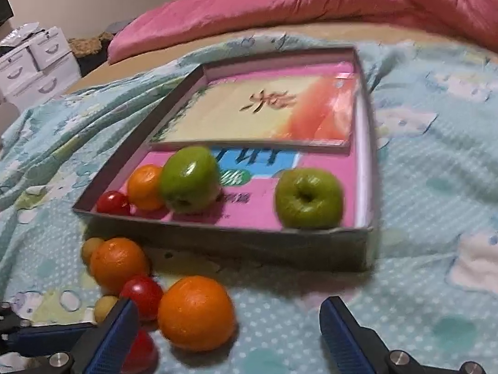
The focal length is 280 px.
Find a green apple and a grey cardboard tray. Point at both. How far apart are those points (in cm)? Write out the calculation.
Green apple: pixel (309, 196), depth ≈ 13.1 cm
Grey cardboard tray: pixel (340, 248), depth ≈ 13.3 cm
Difference across the image ≈ 3.0 cm
Depth difference = 13.3 - 13.1 = 0.2 cm
Total distance = √(difference across the image² + depth difference²) = √(3.0² + 0.2²) = 3.0 cm
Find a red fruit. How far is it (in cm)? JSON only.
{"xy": [143, 290], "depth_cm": 15.6}
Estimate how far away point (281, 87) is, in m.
0.286
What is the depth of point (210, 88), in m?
0.338
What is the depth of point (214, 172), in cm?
18.7
